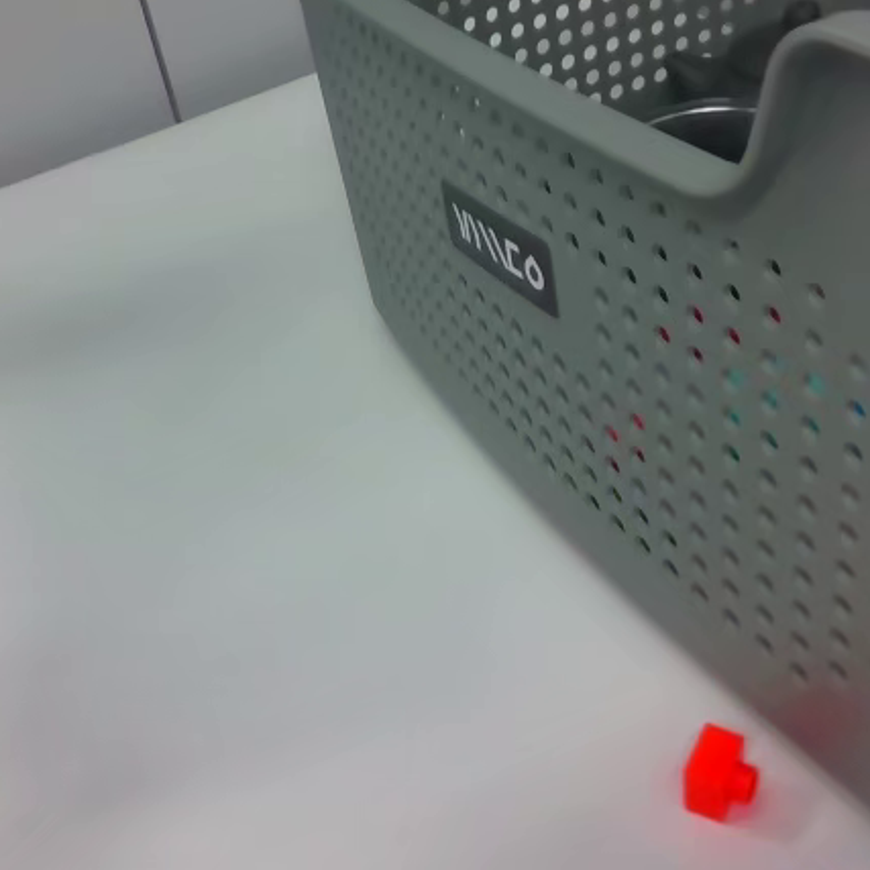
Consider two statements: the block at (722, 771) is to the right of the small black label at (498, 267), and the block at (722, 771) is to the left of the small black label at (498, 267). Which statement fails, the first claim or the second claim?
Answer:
the second claim
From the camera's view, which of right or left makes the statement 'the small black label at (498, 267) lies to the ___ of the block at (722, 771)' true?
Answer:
left
